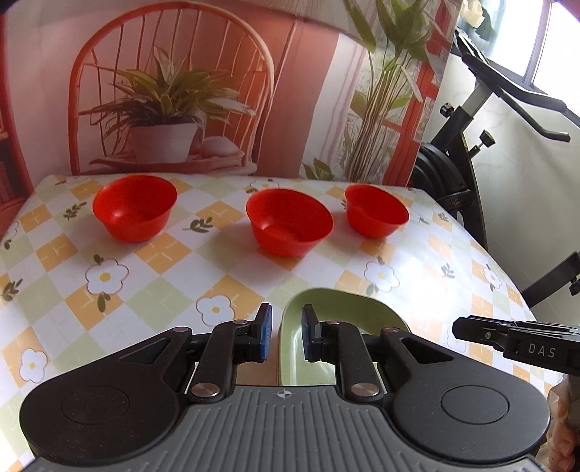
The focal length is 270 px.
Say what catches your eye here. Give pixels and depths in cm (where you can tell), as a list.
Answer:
- exercise bike (462,160): 71.7 cm
- pale green dish (348,316)
- tabletop (152,269): 29.9 cm

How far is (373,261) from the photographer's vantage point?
1.309 feet

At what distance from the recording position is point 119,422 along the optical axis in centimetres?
4.2

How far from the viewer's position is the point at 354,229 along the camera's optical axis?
0.448 meters

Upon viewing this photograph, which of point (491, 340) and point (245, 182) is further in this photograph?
point (245, 182)

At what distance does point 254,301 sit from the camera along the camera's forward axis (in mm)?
302

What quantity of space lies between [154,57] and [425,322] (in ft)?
1.990

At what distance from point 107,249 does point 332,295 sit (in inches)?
11.22

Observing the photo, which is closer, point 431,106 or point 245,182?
point 245,182

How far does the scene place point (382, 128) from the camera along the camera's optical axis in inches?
26.05

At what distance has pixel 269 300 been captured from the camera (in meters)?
0.307

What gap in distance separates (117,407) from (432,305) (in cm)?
40.7

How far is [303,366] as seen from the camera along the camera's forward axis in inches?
9.13

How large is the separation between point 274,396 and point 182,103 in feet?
1.759

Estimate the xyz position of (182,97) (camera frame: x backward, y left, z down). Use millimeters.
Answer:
(-437, 197, -283)

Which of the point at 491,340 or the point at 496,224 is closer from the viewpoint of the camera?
the point at 491,340

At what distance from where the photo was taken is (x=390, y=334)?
0.299 feet

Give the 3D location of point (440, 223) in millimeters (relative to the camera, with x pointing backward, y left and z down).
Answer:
(-544, -354, -48)
